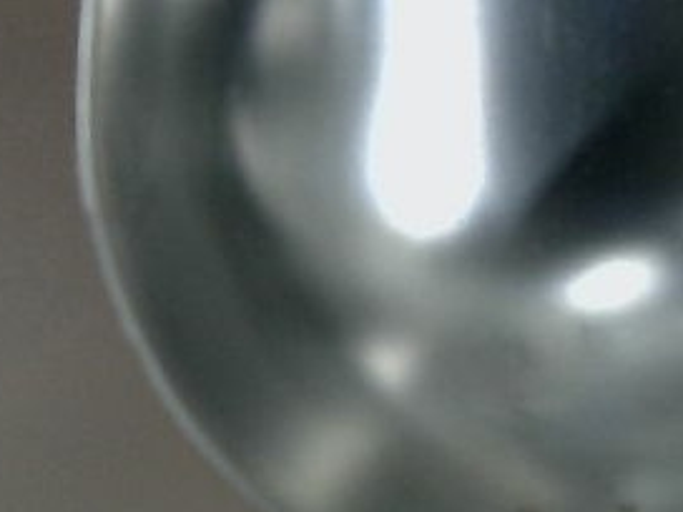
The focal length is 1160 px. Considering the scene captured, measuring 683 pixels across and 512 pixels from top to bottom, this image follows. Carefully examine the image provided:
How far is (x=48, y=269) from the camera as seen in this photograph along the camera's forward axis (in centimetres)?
37.2

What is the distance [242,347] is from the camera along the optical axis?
0.479 ft

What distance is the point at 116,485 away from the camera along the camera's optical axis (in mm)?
444

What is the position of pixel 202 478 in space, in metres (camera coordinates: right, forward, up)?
(-0.051, 0.442, -0.082)

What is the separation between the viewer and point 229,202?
0.501ft

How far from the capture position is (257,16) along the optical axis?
158mm

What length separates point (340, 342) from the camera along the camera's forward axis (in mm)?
145

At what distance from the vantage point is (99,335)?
1.283 ft

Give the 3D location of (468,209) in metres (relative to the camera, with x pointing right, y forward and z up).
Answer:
(0.016, 0.146, 0.006)

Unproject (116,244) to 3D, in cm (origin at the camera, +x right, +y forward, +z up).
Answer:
(-2.9, 15.7, 0.2)

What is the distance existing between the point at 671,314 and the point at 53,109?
9.07 inches

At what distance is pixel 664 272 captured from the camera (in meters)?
0.143

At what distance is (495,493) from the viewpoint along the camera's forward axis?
0.428 ft

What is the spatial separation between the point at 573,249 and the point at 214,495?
32.7cm
